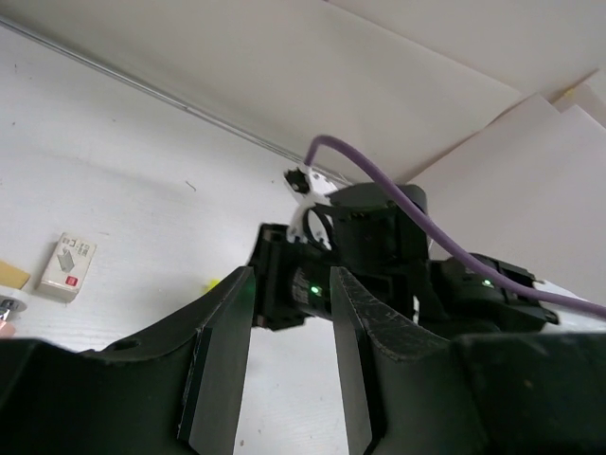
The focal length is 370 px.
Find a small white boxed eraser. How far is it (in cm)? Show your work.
Position in the image: (66, 270)
Edges: (55, 297), (79, 237)
Span in pixels = √((79 − 55)² + (297 − 237)²) = 65 px
True span ≈ 5.8 cm
Distance = focal length × true span ÷ span in pixels = 370 × 5.8 ÷ 65 = 33.0 cm
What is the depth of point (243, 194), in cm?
58.5
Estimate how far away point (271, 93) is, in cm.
67.1
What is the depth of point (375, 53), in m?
0.652
